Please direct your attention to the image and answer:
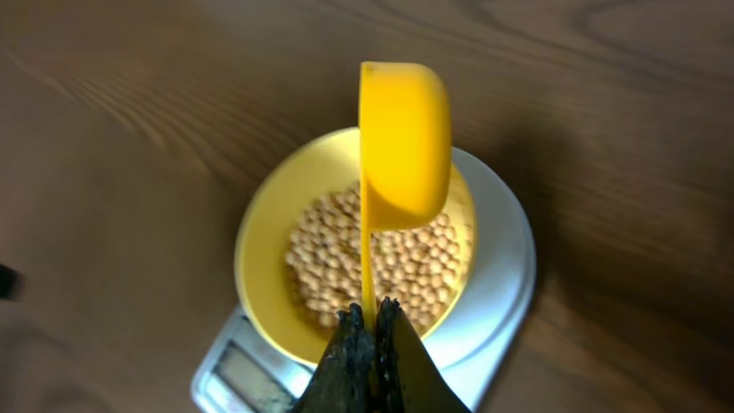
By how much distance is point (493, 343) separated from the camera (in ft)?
0.644

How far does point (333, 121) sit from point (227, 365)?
0.202 metres

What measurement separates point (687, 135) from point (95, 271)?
464 mm

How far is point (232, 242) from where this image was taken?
307 mm

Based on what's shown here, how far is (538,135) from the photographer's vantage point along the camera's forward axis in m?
0.263

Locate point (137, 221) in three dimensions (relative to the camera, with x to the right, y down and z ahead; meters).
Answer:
(-0.212, 0.014, 0.350)

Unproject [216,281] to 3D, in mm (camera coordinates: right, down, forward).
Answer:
(-116, 58, 296)

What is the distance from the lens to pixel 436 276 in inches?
7.71

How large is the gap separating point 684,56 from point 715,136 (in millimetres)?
64

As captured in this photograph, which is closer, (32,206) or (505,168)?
(505,168)

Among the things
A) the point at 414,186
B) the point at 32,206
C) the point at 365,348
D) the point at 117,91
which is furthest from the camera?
the point at 117,91

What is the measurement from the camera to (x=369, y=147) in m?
0.113

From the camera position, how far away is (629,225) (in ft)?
0.727

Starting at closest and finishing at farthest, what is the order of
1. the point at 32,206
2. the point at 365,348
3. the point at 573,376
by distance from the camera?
the point at 365,348
the point at 573,376
the point at 32,206

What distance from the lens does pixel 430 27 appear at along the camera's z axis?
338 millimetres

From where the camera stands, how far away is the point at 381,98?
0.384 feet

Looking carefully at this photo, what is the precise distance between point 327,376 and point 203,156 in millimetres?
333

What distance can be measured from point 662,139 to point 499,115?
0.099 m

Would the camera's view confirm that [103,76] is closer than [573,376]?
No

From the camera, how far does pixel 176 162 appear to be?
36.8 centimetres

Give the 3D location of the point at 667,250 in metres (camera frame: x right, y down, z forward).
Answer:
(0.165, 0.024, 0.211)

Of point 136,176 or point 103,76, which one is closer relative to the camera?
point 136,176
